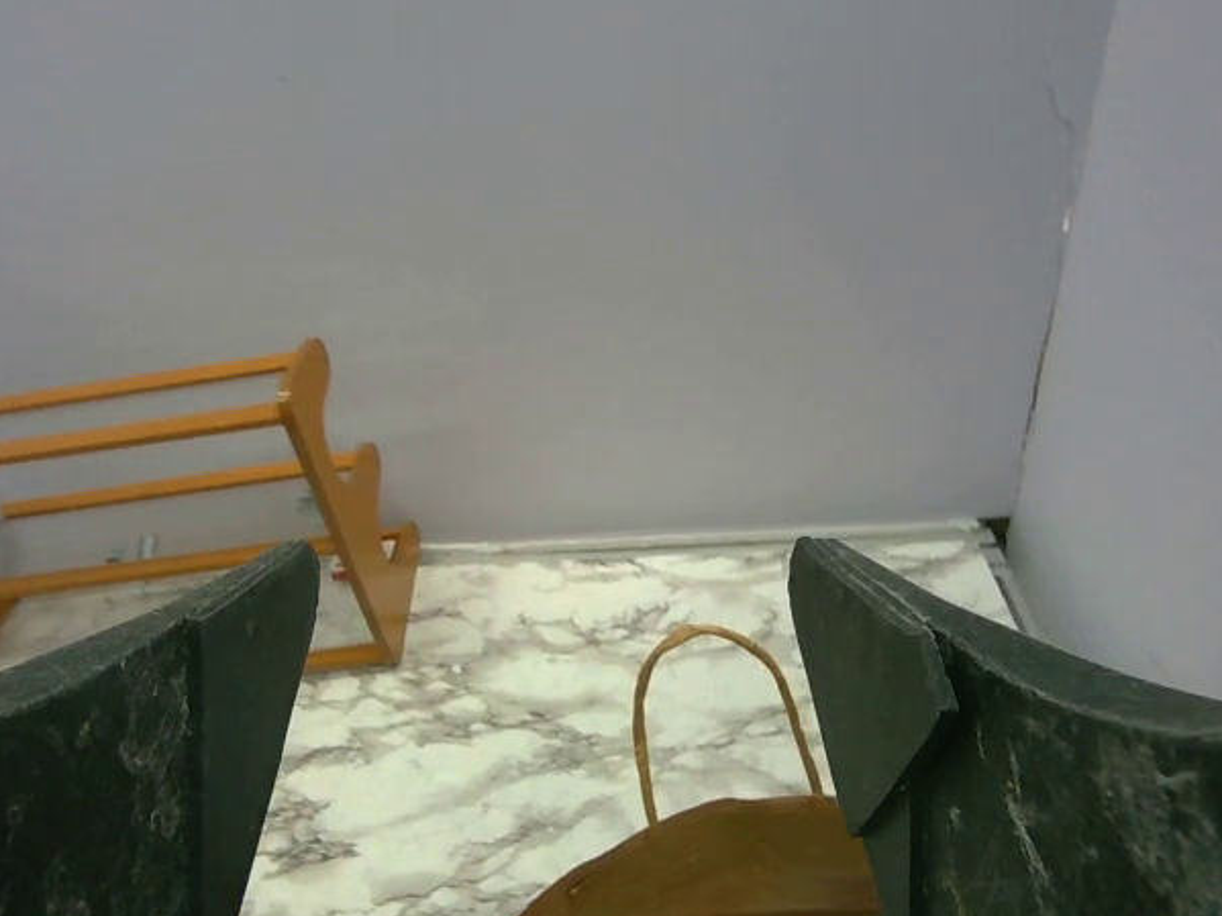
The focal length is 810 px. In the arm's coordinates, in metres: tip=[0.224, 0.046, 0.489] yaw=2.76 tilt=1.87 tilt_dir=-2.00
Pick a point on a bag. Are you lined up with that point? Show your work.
Bag: pixel (774, 868)
Where the gripper would land if lowered vertically: below the picture
Error right in the picture ≈ 0.058 m
Error up in the picture ≈ 0.083 m
Picture right, in the arm's axes = (cos(yaw), sin(yaw)) = (cos(2.76), sin(2.76)) = (-0.928, 0.372)
Picture up, in the arm's axes = (-sin(yaw), cos(yaw)) = (-0.372, -0.928)
Move = error right * picture right + error up * picture up = 0.058 * (-0.928, 0.372) + 0.083 * (-0.372, -0.928) = (-0.085, -0.055) m
New position = tip + move = (0.224, 0.046) + (-0.085, -0.055) = (0.139, -0.009) m
Length of the move = sqrt((-0.085)^2 + (-0.055)^2) = 0.101 m
Lined up (within 0.02 m)? 0.101 >= 0.02, so no
